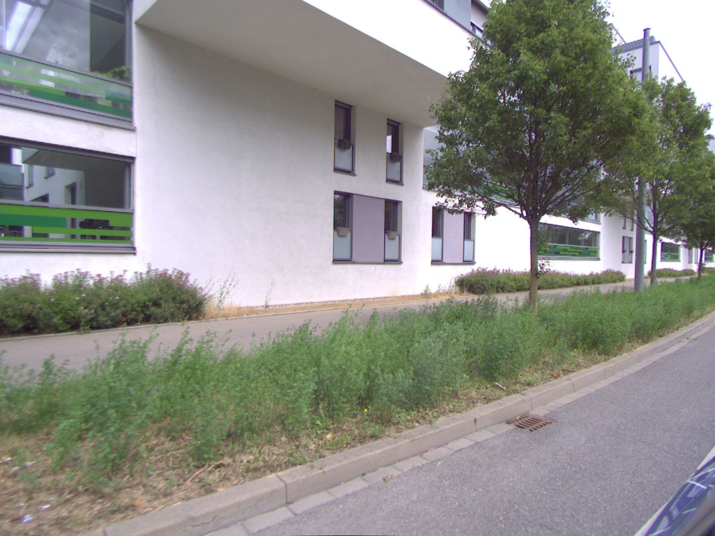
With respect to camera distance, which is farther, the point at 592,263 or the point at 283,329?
the point at 592,263

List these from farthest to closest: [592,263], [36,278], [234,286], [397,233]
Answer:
[592,263] → [397,233] → [234,286] → [36,278]

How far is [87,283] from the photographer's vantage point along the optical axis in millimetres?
9173

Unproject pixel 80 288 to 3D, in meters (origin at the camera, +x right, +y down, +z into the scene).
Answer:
(-5.18, 0.37, 8.16)

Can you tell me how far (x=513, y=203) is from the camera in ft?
30.4

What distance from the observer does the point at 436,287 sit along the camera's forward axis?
60.6 feet

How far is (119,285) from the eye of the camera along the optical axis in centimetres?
849

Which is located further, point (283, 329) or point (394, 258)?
point (394, 258)

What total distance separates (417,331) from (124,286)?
21.4 ft

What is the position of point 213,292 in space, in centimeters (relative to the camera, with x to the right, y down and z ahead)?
(-365, 60, 1112)

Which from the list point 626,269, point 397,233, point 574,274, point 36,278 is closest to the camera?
point 36,278

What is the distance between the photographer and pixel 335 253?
1443 cm

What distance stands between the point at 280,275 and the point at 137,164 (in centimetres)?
472

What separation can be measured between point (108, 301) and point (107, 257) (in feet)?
6.10

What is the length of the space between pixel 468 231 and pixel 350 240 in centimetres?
826

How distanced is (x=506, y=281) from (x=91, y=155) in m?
16.4

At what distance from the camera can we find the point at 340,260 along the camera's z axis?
48.4ft

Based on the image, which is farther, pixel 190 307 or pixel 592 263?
pixel 592 263

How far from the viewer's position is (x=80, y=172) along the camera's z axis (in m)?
12.9

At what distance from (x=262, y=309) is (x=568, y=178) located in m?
7.79

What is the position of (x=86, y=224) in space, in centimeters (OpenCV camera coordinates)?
(-711, -111, 1142)

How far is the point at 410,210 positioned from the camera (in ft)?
55.9

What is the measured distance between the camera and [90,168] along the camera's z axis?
12.2 meters
